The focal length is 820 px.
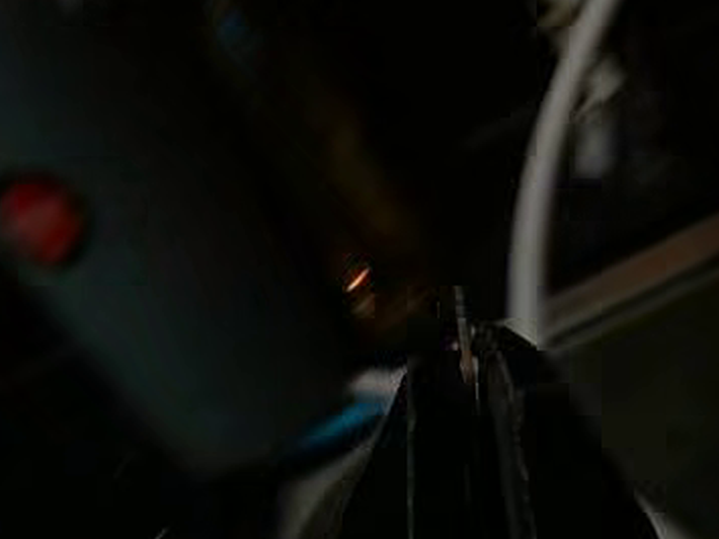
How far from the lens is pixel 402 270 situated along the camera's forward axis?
449mm

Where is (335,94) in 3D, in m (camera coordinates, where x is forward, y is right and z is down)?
(0.428, -0.012, -0.093)

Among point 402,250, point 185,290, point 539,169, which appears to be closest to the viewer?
point 539,169

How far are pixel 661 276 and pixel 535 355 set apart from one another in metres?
0.360

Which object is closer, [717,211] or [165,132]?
[165,132]

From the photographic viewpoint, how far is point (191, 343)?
0.385 m

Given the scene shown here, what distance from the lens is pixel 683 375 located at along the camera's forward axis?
42.1 cm

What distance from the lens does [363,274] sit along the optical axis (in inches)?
17.44

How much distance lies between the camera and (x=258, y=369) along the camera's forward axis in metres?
0.402

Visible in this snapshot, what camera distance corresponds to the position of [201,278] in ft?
1.240

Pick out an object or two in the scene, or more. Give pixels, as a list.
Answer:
- thin metal utensil [462,325]

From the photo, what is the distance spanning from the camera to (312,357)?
42.4 cm

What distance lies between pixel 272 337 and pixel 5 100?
159 millimetres

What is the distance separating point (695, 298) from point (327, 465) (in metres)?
0.210

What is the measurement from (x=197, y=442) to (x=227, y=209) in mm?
116

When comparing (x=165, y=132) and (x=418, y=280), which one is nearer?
(x=165, y=132)

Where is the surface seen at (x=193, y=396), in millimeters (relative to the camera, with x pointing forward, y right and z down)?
(395, -78, 59)

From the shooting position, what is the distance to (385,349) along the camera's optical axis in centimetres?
46.3
